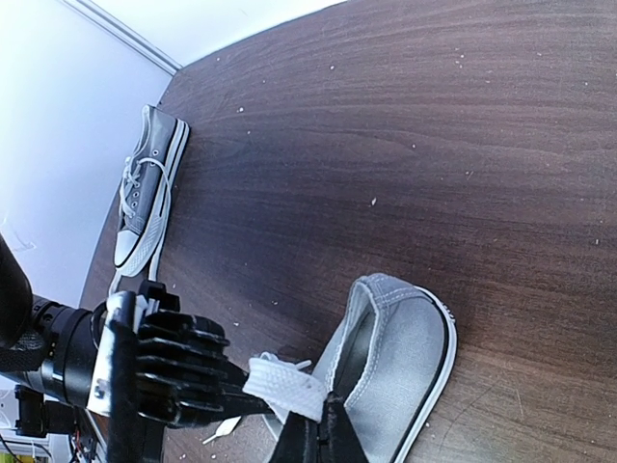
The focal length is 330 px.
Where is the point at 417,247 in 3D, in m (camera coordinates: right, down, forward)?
(0.070, 0.012, 0.211)

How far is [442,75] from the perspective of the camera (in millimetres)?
243

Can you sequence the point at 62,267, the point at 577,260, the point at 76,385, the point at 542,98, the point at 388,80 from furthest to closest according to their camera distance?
1. the point at 62,267
2. the point at 388,80
3. the point at 542,98
4. the point at 577,260
5. the point at 76,385

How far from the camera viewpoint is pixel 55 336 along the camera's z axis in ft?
0.429

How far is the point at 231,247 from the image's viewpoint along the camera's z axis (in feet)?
1.043

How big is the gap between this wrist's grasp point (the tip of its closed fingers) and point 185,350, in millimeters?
44

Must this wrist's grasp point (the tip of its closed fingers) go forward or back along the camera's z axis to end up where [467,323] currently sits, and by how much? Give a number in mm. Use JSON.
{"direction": "forward", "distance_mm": 84}

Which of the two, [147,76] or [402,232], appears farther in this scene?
[147,76]

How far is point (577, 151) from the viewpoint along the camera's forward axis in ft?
0.532

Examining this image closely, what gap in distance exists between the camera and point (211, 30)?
1.780 feet

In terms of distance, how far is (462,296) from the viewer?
0.183 meters

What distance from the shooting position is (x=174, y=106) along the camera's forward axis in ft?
1.855

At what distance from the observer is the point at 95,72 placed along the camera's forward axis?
1.855 feet

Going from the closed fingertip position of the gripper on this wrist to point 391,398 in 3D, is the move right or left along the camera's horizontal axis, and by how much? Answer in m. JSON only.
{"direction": "right", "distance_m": 0.037}

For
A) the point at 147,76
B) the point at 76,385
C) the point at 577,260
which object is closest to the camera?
the point at 76,385

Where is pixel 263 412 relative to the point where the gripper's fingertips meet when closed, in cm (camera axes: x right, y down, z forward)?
(-2.9, 4.7, 6.9)

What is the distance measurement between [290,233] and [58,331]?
0.195m

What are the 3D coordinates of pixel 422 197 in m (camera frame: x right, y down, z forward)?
(0.077, -0.023, 0.221)

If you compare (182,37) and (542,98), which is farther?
(182,37)

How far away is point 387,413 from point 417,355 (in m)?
0.034

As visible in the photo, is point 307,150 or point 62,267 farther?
point 62,267

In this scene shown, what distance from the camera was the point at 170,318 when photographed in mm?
92

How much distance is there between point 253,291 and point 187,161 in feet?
0.835

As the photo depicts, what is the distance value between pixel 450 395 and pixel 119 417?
0.173 metres

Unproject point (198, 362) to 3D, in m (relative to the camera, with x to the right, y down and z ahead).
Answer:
(-0.034, 0.040, 0.088)

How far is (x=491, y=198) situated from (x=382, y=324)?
0.389 ft

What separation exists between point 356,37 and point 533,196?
0.264 m
